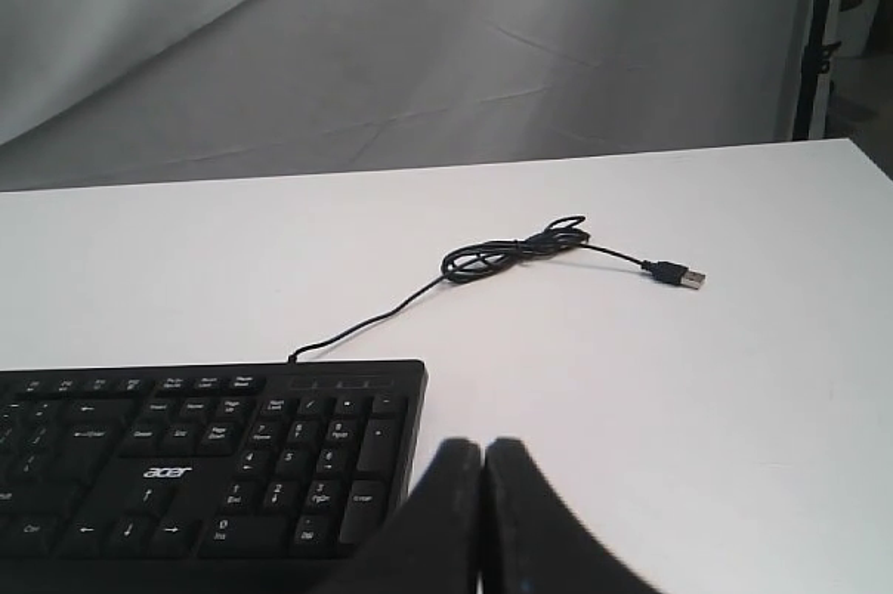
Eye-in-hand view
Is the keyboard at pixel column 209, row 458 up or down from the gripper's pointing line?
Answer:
To aim directly at the keyboard at pixel column 209, row 458, the end effector must shift, in its own frame, down.
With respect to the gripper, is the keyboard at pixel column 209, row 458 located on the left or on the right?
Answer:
In this image, the keyboard at pixel column 209, row 458 sits on the gripper's left.
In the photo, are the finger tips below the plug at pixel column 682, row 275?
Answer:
Yes.
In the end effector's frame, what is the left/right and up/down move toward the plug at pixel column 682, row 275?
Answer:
The alignment correction needed for the plug at pixel column 682, row 275 in the gripper frame is 5.5 in right and 2.5 in down.
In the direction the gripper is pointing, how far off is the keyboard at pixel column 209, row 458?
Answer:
The forward offset of the keyboard at pixel column 209, row 458 from the gripper's fingertips along the approach axis is 8.1 in.
